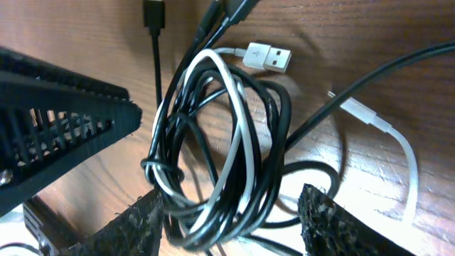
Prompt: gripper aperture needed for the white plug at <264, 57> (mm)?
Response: 14

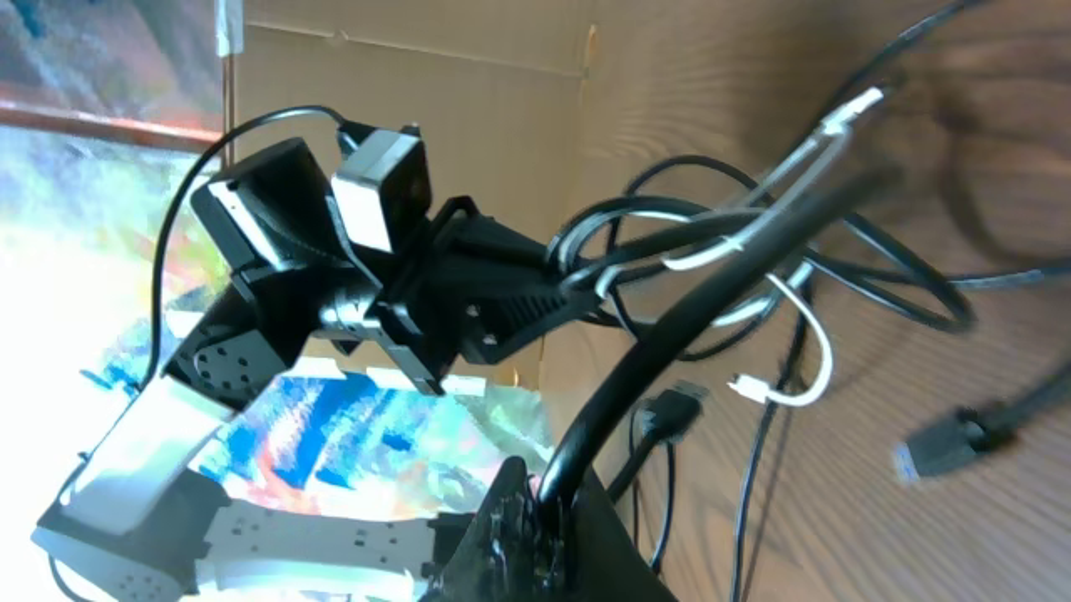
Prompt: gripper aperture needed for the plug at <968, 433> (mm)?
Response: 15

